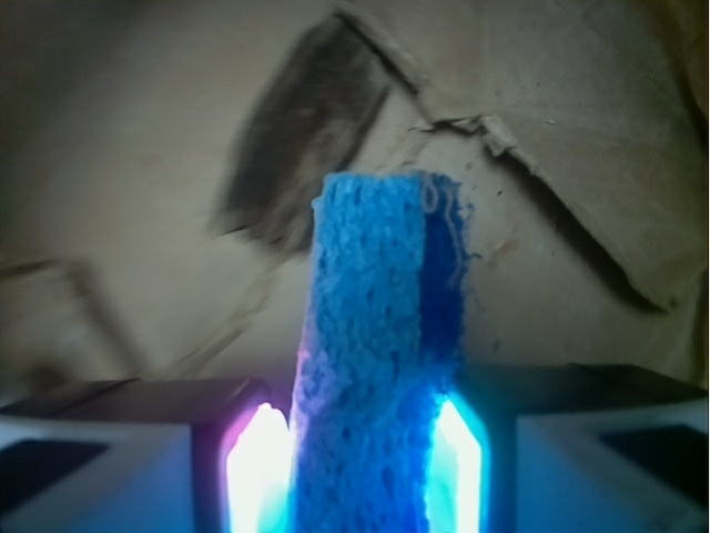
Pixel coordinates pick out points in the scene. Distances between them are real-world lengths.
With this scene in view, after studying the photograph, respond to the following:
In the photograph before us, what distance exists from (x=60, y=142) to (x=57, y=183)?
0.01 meters

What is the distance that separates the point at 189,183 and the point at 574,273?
104 millimetres

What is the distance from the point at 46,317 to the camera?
0.09 meters

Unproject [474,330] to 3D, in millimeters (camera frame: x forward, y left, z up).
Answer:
(95, -35, -15)

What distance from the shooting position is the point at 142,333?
0.09 m

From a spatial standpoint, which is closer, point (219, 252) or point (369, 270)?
point (369, 270)

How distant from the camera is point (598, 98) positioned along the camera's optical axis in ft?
0.31

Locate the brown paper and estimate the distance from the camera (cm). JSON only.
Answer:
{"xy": [576, 133], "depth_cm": 9.3}

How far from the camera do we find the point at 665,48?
9.2 centimetres

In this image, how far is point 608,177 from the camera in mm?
87

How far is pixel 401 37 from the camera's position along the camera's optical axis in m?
0.09

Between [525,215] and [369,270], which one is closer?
[369,270]

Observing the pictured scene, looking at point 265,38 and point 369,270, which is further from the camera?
point 265,38

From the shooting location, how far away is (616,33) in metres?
0.09

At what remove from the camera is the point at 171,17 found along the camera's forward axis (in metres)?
0.09

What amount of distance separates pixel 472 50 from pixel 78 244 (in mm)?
116

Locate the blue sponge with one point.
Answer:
(377,356)

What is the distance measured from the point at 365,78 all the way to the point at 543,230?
0.06 meters

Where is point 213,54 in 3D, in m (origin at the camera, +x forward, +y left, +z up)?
(0.094, 0.033, 0.057)
